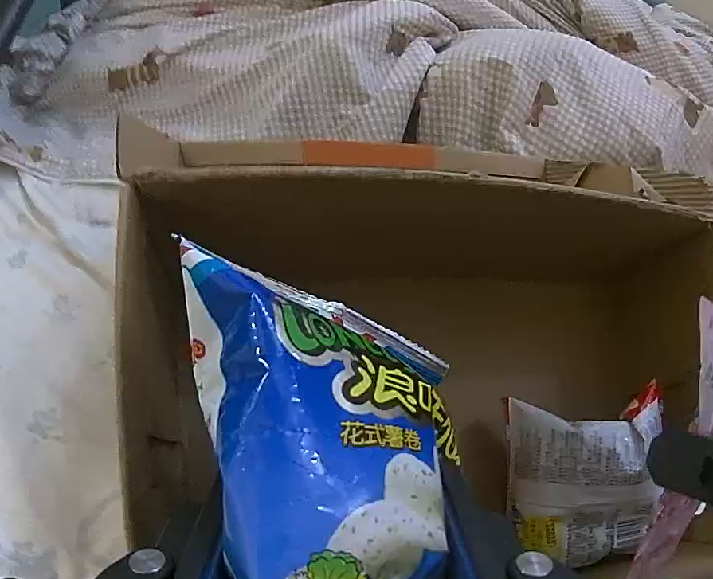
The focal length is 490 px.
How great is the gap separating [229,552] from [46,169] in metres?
0.450

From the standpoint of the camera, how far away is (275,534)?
7.0 cm

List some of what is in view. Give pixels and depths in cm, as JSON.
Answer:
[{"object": "blue chip bag", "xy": [327, 472], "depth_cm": 7.9}, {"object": "pale wrapped snack", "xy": [574, 481], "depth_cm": 20.7}, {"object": "open cardboard box", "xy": [415, 232], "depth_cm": 21.0}, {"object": "crumpled checked quilt", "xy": [376, 43], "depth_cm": 44.2}]

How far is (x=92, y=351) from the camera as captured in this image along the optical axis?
0.921 ft

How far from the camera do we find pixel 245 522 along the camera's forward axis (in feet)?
0.234

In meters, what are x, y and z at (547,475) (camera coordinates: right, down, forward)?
(0.095, 0.088, 0.214)

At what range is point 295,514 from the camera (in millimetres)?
73

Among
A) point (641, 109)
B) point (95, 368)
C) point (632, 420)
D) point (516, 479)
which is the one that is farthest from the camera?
point (641, 109)

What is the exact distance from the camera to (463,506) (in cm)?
8.8

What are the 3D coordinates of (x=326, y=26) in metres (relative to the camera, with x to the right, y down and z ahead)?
(-0.028, -0.264, 0.440)

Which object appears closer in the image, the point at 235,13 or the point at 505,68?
the point at 505,68

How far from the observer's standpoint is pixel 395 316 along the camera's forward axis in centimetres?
25.7

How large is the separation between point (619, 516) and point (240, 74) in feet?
1.568

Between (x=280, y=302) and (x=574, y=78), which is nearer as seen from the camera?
(x=280, y=302)

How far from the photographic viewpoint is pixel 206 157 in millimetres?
314

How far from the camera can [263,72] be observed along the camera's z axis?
44.1cm

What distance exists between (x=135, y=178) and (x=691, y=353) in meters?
0.280

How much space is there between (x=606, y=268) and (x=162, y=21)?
20.68 inches
